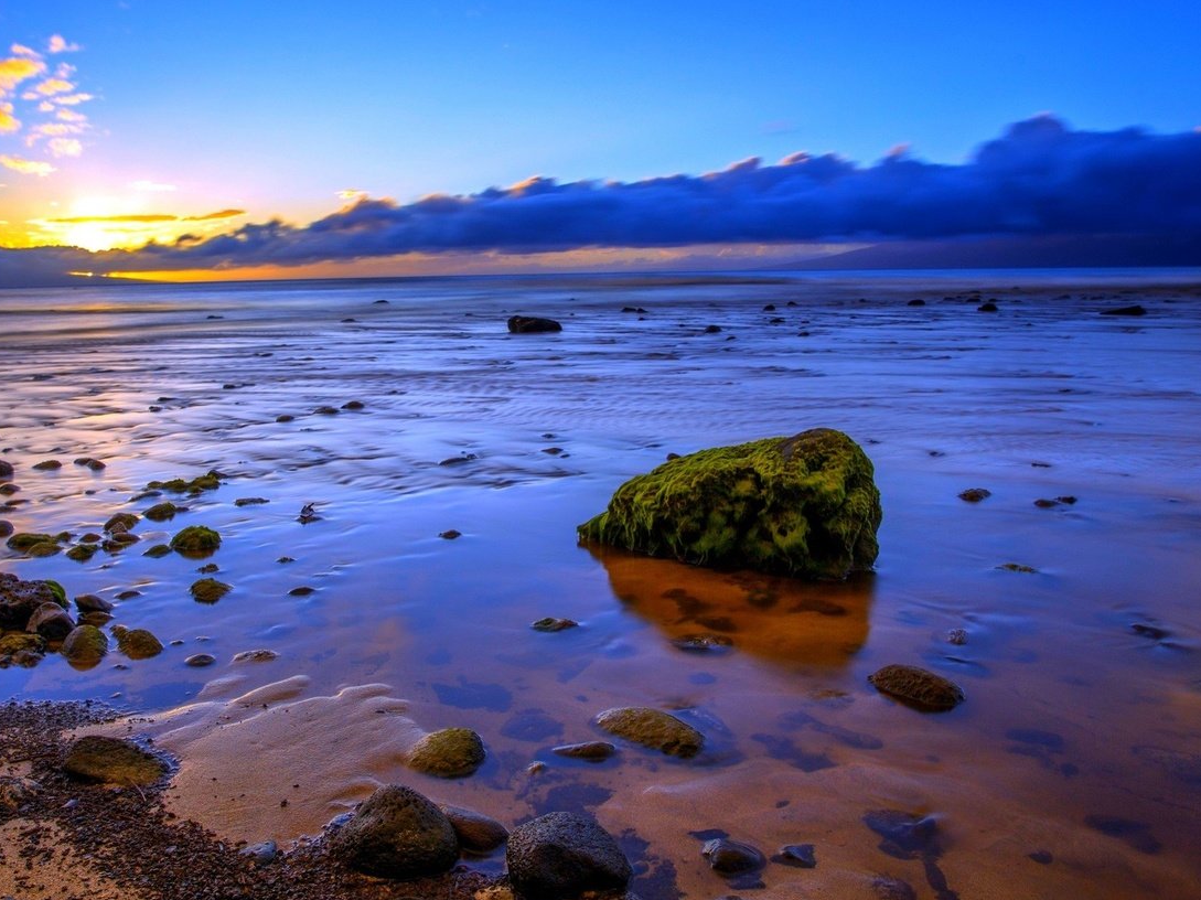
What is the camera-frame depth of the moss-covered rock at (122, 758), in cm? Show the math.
Opposite edges: (66, 753), (168, 770)
True span across the line of sight ≈ 37.1 cm
Apparent span = √((168 − 66)² + (770 − 753)²) = 103 px
Focal length ≈ 890 px
Depth = focal length × true span ÷ apparent span = 890 × 37.1 ÷ 103 = 320.6 cm
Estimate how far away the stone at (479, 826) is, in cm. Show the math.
Opposite edges: (443, 813), (508, 832)
True span across the line of sight ≈ 21.6 cm
Apparent span = √((508 − 443)² + (832 − 813)²) = 68 px
Depth = focal length × true span ÷ apparent span = 890 × 21.6 ÷ 68 = 282.7 cm
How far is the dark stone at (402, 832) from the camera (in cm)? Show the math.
Opposite edges: (330, 843), (458, 843)
True span across the line of sight ≈ 38.9 cm
Apparent span = 458 − 330 = 128 px
Depth = focal length × true span ÷ apparent span = 890 × 38.9 ÷ 128 = 270.5 cm
